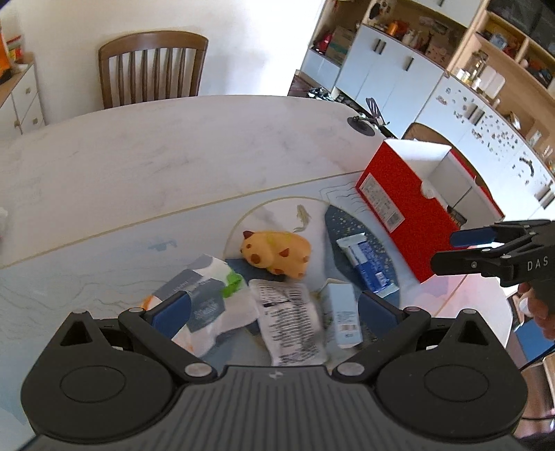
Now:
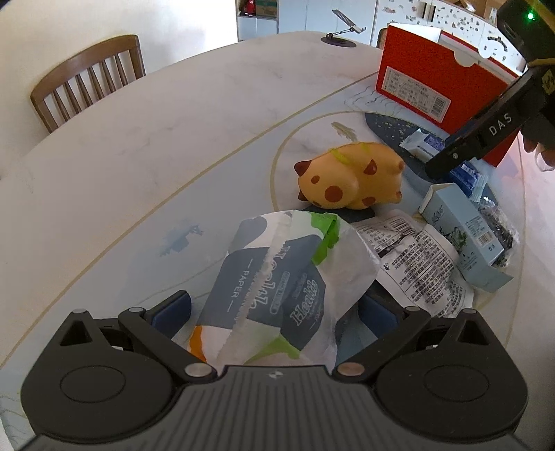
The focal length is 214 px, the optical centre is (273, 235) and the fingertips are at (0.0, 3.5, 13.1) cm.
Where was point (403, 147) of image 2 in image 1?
[338, 243]
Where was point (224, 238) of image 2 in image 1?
[187, 259]
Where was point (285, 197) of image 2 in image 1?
[236, 245]
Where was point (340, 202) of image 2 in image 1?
[259, 265]
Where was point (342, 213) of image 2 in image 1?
[260, 272]
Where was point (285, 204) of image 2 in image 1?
[232, 249]
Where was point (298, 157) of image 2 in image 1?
[256, 223]
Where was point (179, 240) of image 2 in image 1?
[161, 244]
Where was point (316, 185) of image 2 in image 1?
[248, 250]
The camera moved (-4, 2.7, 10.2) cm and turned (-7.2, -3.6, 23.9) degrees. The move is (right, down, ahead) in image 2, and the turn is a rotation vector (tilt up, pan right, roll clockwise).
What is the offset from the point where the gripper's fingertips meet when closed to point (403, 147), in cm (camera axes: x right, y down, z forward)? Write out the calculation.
Same point in image 1: (338, 243)
Lens distortion: too large to triangulate
Estimated depth ≈ 19.4 cm
Right of the camera ≈ 14.6 cm
Down from the camera ≈ -9.9 cm
Offset = (right, down, depth) - fingertips = (14.6, -9.9, 19.4) - (0.0, 3.5, 13.1) = (14.6, -13.4, 6.3) cm
Between the fingers? no
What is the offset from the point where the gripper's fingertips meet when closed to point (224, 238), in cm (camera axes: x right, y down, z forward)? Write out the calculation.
Same point in image 1: (187, 259)
Lens distortion: too large to triangulate
Estimated depth ≈ 14.5 cm
Right of the camera = (x - centre x) × depth / focal length = (224 - 273) × 14.5 / 214 = -3.3 cm
Down from the camera = (y - centre y) × depth / focal length = (238 - 235) × 14.5 / 214 = 0.2 cm
Offset = (right, down, depth) - fingertips = (-3.3, 0.2, 14.5) - (0.0, 3.5, 13.1) = (-3.3, -3.3, 1.4) cm
Between the fingers? no
